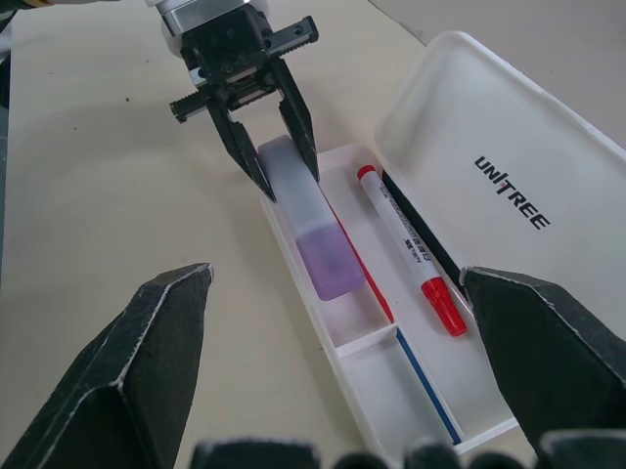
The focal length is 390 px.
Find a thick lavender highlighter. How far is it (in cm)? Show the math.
Position in the image: (311, 227)
Edges: (288, 226), (330, 208)
Size in pixels = sqrt((330 - 288)**2 + (226 - 208)**2) = 46 px
Physical size ~ 2.6 cm
Distance = focal length * physical size / size in pixels = 390 * 2.6 / 46 = 22.0 cm
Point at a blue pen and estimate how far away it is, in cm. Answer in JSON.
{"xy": [424, 382], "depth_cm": 18.8}
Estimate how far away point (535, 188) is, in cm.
19.0
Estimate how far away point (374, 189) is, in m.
0.257
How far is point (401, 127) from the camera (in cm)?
26.0
